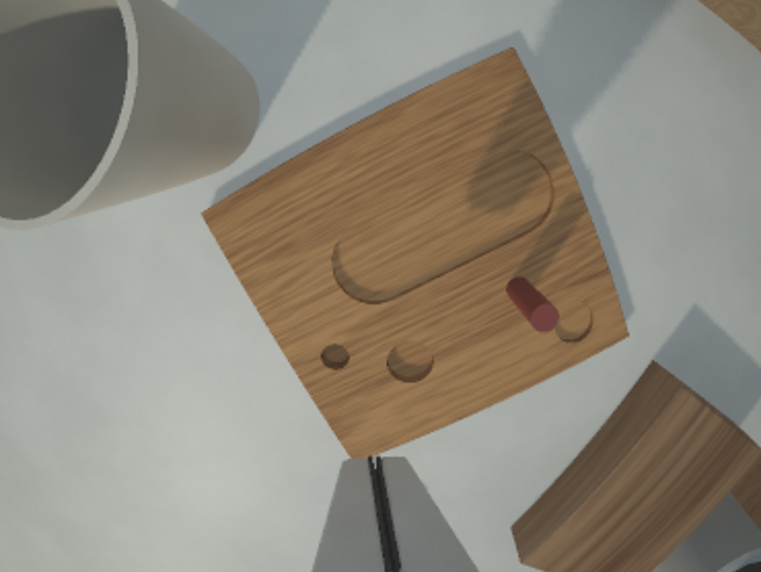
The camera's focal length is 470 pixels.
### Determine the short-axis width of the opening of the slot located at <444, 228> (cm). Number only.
3

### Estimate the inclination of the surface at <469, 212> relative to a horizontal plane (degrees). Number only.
0

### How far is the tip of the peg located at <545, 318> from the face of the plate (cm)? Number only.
3

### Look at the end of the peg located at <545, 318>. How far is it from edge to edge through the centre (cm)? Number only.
1

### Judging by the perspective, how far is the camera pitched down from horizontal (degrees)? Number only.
74

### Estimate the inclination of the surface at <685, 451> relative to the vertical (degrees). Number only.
90

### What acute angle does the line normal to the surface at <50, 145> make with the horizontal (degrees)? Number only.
2

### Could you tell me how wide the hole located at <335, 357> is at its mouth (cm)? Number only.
1

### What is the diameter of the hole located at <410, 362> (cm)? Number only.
2

